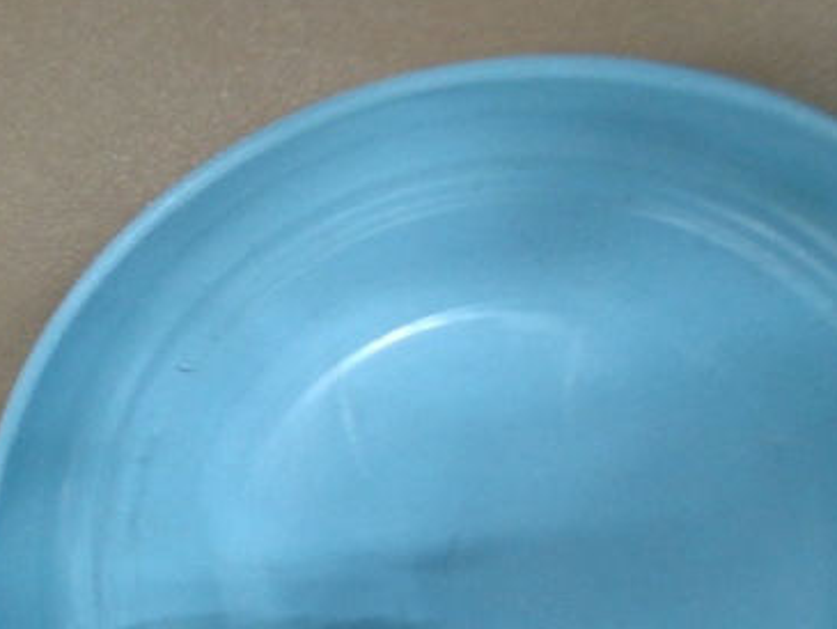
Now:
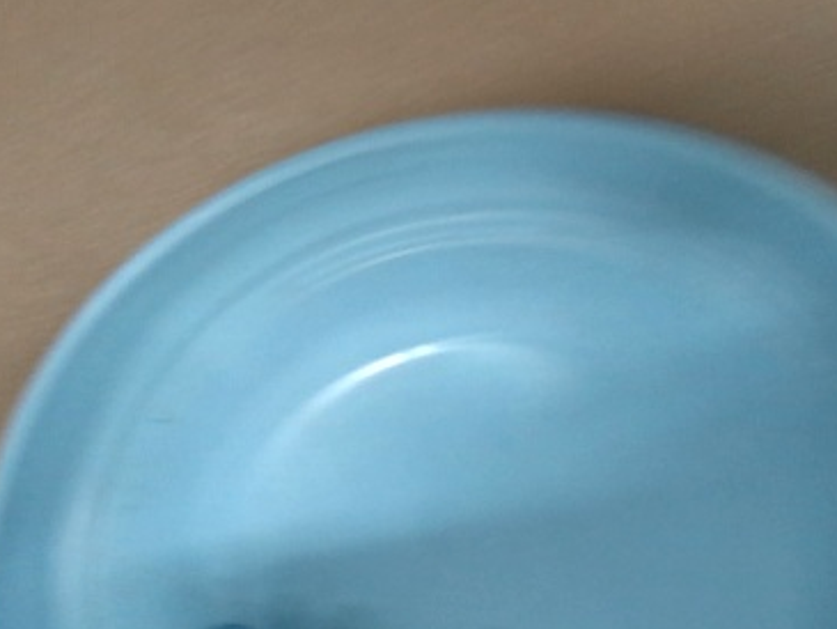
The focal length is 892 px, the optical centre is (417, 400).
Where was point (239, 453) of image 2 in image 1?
[262, 409]
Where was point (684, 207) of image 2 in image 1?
[753, 176]
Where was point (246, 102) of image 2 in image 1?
[292, 37]
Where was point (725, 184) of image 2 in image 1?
[802, 153]
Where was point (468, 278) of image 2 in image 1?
[516, 239]
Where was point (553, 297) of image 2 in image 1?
[604, 264]
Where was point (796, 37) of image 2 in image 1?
out of view
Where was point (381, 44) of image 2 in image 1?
out of view
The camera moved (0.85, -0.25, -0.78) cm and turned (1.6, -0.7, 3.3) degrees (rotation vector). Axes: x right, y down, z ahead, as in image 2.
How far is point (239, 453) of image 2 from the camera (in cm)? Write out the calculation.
In image 1: (262, 409)
Lens distortion: small
Corrected for the turn = (262, 409) rotated by (-1.6, 0.7, -3.3) degrees = (275, 442)
Parallax in x = 275 - 239 = 36 px
Pixels from centre = 275 - 417 = -142 px
Depth = (focal length · move right - pixels from centre · move ahead) / parallax = (892 · 0.85 - (-142) · (-0.78)) / 36 = (758.2 - 110.76) / 36 = 647.44 / 36 = 18.0 cm
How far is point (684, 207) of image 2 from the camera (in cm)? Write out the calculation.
In image 1: (753, 176)
Lens distortion: small
Corrected for the turn = (753, 176) rotated by (-1.6, 0.7, -3.3) degrees = (750, 182)
Parallax in x = 750 - 684 = 66 px
Pixels from centre = 750 - 417 = 333 px
Depth = (focal length · move right - pixels from centre · move ahead) / parallax = (892 · 0.85 - 333 · (-0.78)) / 66 = (758.2 - (-259.74)) / 66 = 1017.94 / 66 = 15.4 cm
